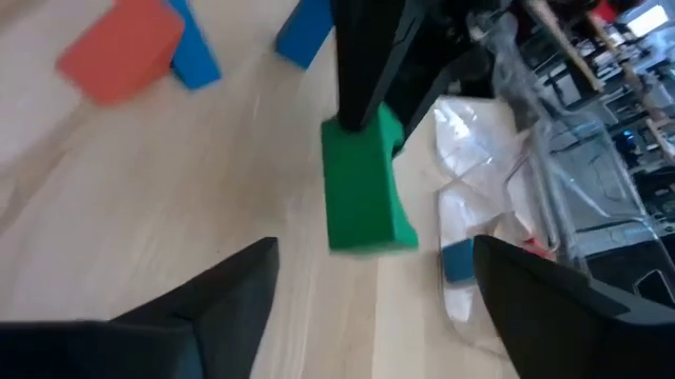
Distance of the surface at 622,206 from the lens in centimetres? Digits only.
40.2
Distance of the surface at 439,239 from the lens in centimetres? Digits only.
30.2
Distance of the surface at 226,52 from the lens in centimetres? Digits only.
23.4
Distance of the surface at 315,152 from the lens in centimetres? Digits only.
24.9
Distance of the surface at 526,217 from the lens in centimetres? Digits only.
45.8
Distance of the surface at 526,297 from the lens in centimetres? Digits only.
7.6
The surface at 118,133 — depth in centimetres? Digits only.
16.6
